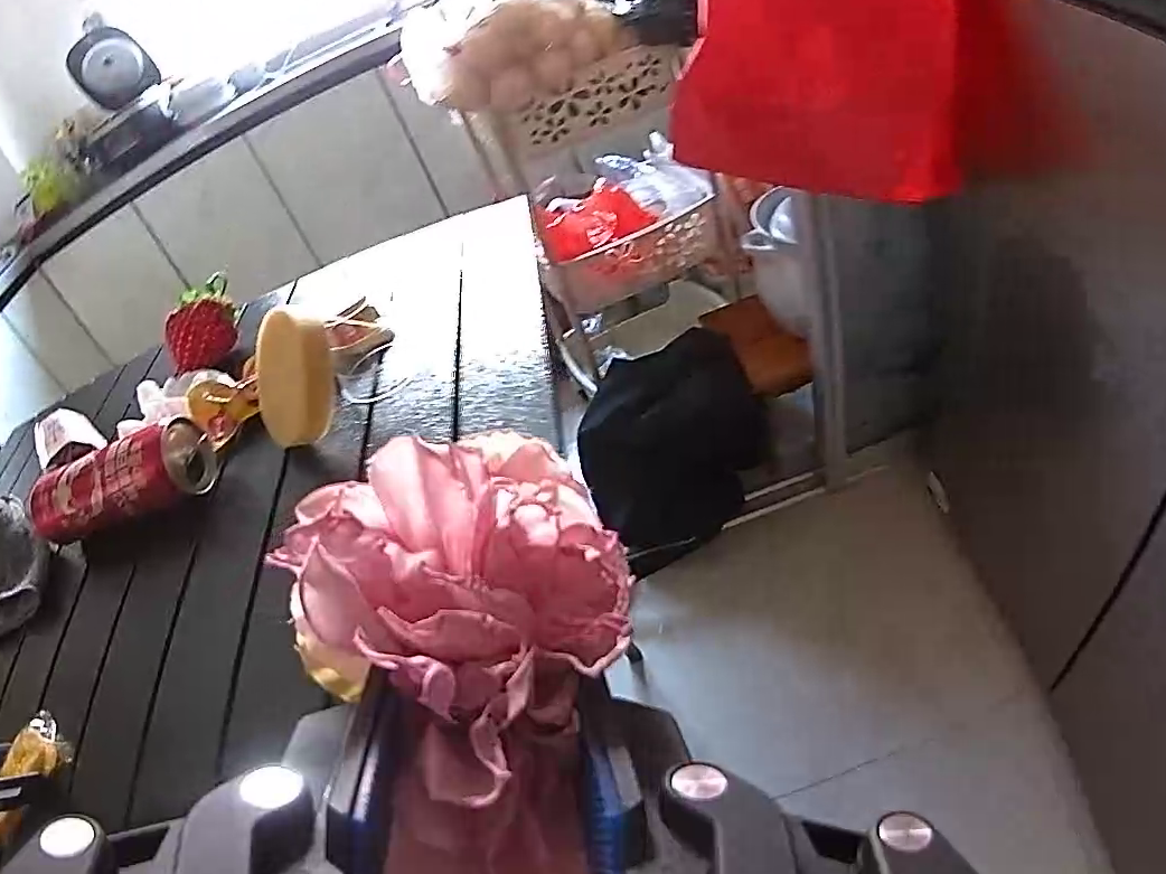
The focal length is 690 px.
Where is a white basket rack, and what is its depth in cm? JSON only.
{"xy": [600, 85], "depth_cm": 82.8}
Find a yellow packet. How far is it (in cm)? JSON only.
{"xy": [35, 753], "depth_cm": 31.8}
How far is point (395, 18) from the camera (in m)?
1.738
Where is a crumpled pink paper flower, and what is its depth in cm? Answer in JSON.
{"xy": [460, 566], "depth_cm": 11.1}
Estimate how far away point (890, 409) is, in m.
0.970
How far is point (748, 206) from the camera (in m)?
1.049
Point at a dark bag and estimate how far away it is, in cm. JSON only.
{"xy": [667, 432], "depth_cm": 100.3}
